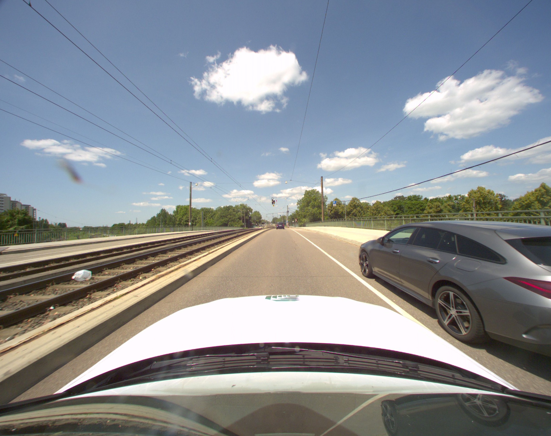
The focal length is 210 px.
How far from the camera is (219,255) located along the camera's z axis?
800cm

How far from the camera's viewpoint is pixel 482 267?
2286mm

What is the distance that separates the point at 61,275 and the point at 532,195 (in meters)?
78.8

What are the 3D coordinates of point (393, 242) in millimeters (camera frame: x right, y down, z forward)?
(2296, 513, 4160)

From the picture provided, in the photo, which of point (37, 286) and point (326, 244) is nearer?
point (37, 286)

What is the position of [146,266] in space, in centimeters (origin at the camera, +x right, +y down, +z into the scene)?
(-369, 135, 572)

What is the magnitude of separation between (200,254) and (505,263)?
8.55 meters

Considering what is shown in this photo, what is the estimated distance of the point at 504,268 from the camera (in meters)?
2.15

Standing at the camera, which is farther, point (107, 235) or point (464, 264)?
point (107, 235)

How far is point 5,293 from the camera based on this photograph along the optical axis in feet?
12.9

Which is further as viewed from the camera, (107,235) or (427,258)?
(107,235)

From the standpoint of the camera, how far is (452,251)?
9.04 ft

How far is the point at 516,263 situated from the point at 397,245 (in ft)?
6.01

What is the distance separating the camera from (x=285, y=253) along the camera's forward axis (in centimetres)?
915

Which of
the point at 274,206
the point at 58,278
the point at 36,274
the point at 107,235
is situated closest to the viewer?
the point at 58,278

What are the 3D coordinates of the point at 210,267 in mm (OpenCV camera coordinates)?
(-2197, 1595, 6630)

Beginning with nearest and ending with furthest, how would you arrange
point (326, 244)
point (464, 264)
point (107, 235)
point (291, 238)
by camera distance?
point (464, 264)
point (326, 244)
point (291, 238)
point (107, 235)

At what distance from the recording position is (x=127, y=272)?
16.4ft

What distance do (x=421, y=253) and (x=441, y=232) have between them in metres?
0.42

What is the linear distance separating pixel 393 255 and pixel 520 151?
8.79m

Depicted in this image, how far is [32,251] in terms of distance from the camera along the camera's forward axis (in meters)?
13.4

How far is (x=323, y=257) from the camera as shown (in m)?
7.98

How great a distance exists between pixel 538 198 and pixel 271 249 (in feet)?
240
